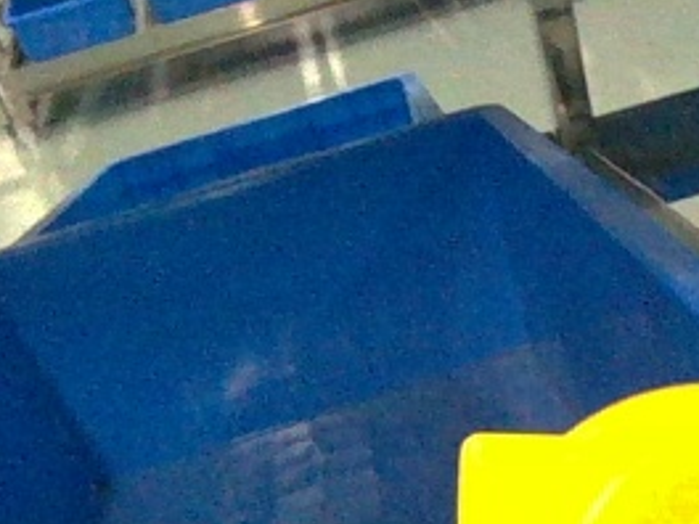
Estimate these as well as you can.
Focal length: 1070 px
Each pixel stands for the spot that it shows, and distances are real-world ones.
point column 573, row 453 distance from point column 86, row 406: 26.6 inches.
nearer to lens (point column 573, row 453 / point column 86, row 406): Point column 573, row 453.
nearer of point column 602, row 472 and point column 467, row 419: Point column 602, row 472.
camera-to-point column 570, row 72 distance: 42.5 inches.
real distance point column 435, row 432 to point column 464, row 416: 0.8 inches.
